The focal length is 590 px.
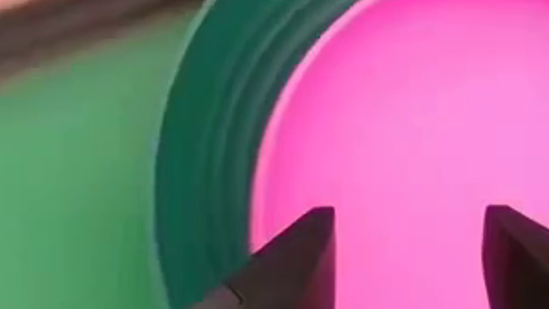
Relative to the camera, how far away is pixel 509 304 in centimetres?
8.8

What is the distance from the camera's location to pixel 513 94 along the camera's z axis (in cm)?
23.1

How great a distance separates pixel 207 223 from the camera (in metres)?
0.201

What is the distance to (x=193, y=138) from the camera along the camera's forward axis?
0.658 feet

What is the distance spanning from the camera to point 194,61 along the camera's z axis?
0.202 m

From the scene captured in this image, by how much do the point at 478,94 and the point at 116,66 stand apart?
0.468 feet

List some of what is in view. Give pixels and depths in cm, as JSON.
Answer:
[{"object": "dark green-grey plate", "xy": [204, 134], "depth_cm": 20.2}]

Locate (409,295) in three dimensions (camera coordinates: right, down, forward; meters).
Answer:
(0.052, 0.054, 0.225)

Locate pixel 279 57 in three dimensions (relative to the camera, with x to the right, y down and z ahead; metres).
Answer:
(0.002, -0.035, 0.213)

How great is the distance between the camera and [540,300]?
77 mm

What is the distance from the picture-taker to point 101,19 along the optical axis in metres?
0.234

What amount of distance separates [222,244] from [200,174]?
2.4cm

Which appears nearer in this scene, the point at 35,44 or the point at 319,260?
the point at 319,260

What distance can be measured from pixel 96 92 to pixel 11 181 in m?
0.044

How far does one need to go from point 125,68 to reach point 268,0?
64 millimetres

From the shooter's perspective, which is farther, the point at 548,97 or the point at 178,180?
the point at 548,97

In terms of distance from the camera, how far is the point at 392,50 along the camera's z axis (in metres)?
0.226

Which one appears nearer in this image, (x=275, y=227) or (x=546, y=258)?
(x=546, y=258)
